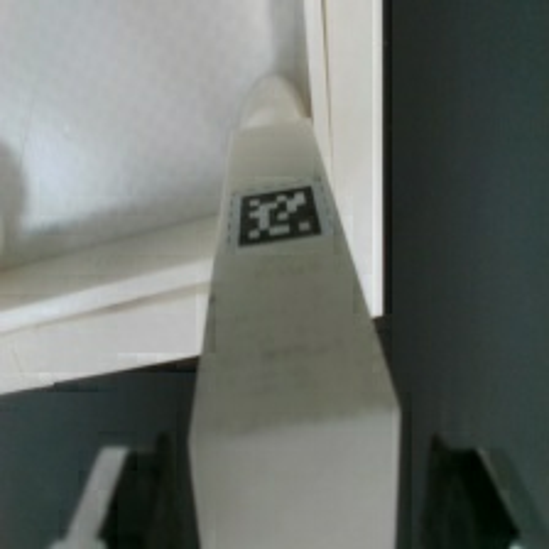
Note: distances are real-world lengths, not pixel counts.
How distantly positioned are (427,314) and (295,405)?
17.7cm

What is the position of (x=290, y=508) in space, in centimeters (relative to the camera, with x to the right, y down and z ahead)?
(0.2, 2.2, 6.3)

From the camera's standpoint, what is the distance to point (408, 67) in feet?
0.582

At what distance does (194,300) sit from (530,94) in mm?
166

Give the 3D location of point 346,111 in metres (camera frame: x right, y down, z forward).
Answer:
(0.027, -0.036, 0.156)

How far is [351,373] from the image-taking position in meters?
0.063

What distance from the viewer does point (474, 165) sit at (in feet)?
0.626

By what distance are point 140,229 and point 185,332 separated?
0.041m

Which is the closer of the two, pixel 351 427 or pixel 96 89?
pixel 351 427

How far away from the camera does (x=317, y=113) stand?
156 millimetres

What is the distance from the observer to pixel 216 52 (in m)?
0.176

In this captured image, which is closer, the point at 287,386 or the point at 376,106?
the point at 287,386

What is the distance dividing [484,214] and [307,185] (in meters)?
0.130

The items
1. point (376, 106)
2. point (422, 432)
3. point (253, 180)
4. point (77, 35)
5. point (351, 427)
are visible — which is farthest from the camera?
point (422, 432)

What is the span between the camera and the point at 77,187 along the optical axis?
0.197 metres

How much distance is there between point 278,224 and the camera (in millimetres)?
99

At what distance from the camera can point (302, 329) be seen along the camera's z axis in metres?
0.071

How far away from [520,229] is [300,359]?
0.182 meters

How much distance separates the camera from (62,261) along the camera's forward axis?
20.4cm

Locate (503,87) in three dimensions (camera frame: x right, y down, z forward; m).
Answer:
(0.104, -0.048, 0.179)

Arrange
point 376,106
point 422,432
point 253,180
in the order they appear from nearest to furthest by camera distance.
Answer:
point 253,180 → point 376,106 → point 422,432

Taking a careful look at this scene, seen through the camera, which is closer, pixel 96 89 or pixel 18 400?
pixel 96 89
